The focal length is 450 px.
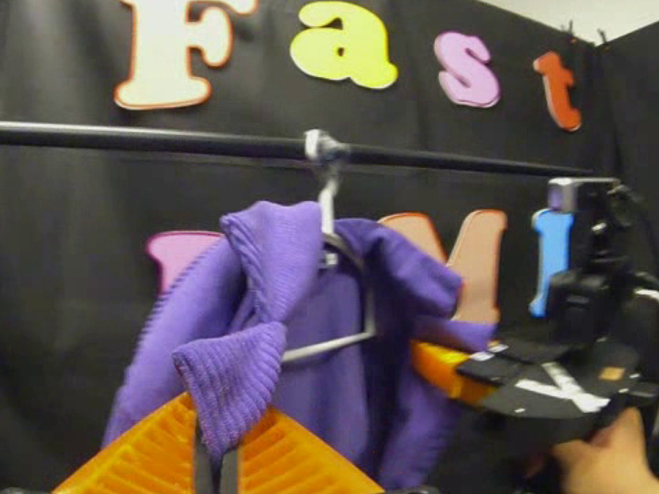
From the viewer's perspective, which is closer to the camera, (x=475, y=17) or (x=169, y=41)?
(x=169, y=41)

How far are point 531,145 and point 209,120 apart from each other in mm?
755

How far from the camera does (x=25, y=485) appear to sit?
49.4cm

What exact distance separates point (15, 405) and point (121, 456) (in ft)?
2.09

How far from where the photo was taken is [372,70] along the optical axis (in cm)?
81.0

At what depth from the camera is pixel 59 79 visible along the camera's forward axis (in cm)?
58.9

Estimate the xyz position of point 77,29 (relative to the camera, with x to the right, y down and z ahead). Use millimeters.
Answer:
(-442, -445, 606)

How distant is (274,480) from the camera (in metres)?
0.09

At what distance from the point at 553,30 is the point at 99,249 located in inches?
55.94

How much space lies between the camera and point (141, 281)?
632 millimetres

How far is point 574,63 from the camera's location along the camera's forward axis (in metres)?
1.12

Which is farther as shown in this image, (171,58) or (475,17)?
(475,17)

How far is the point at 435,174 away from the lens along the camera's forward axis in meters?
0.84

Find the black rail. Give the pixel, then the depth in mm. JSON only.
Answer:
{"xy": [164, 139], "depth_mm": 267}

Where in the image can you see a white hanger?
(332,204)

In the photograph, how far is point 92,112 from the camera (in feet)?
2.01

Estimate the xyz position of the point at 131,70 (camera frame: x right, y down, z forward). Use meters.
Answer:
(-0.332, -0.343, 0.641)

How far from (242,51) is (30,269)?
0.57 metres
